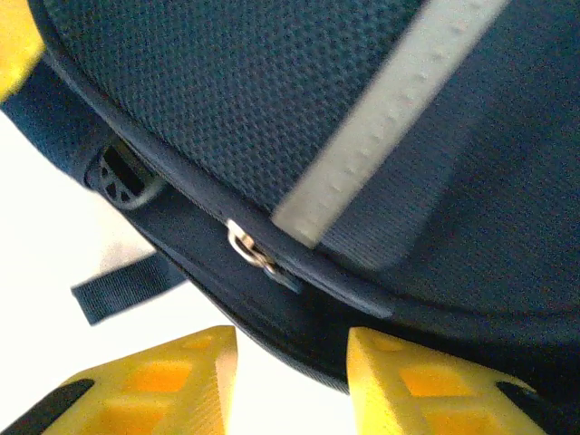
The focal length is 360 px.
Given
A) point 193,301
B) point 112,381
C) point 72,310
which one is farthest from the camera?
point 72,310

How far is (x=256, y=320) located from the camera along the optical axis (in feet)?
0.338

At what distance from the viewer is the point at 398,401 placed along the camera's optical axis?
0.058 metres

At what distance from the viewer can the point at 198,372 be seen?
6.7 centimetres

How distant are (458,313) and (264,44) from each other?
0.235ft

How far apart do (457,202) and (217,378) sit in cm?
6.2

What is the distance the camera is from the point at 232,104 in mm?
82

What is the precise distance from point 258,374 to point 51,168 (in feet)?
0.637

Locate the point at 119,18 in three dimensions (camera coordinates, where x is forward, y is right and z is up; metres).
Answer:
(0.086, -0.041, 0.049)

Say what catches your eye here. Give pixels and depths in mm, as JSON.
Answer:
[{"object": "loose strap", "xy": [126, 288], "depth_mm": 216}]

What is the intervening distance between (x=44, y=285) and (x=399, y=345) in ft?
0.878

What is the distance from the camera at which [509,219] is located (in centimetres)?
7.5

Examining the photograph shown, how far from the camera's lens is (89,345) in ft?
0.786

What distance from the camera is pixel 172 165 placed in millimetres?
84

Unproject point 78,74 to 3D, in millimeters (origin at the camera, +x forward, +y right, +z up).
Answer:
(89, -53, 36)

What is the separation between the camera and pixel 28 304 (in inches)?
10.51

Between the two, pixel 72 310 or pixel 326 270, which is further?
pixel 72 310

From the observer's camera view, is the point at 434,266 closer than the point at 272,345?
Yes
